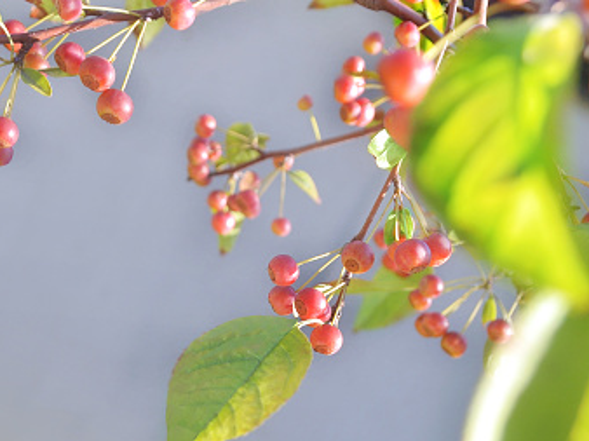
From where this photo was taken, how far away is the ripe red fruit located at (405, 77)?
1) 17.3 cm
2) 8.2 cm
3) 3.9 cm
1

Tell me the distance from the viewpoint to the spot at (497, 47).
1) 34.0 cm
2) 9.1 cm
3) 14.1 cm
4) 21.9 cm
3

depth of the spot at (586, 419)
1) 14.4 cm
2) 27.3 cm
1

Need depth of the spot at (420, 131) from the camera.
1) 23.2 cm
2) 65.2 cm
3) 13.8 cm
4) 38.9 cm
3

is the spot at (511, 380) further away than 8 cm from cam
1) No
2) Yes
2

